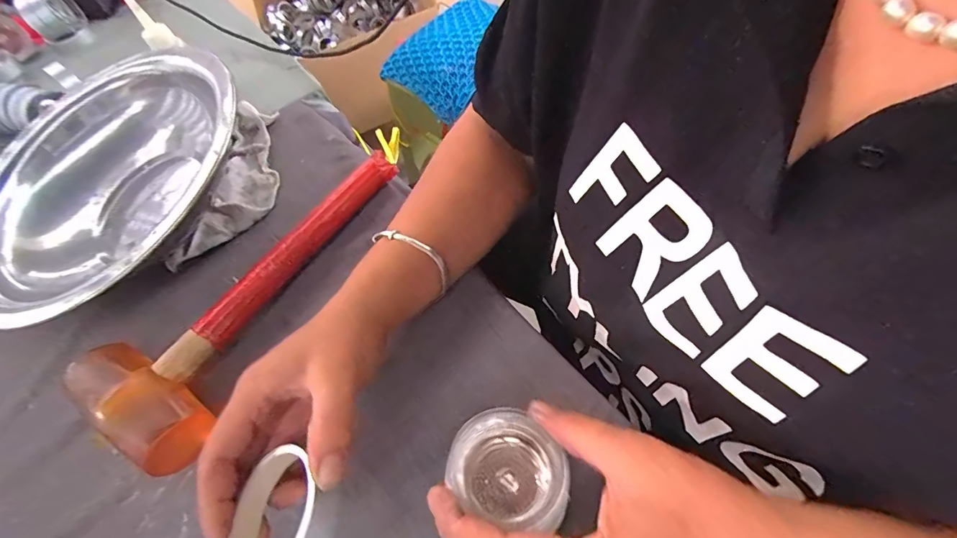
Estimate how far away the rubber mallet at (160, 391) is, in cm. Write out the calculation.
Endpoints: (69, 394), (397, 166)
Actual size ≈ 34.7 cm
Apparent size = sqrt((397 - 69)^2 + (394 - 166)^2) = 399 px
Focal length ≈ 420 px
Distance from the camera = focal length * actual size / apparent size = 420 * 34.7 / 399 = 36.5 cm
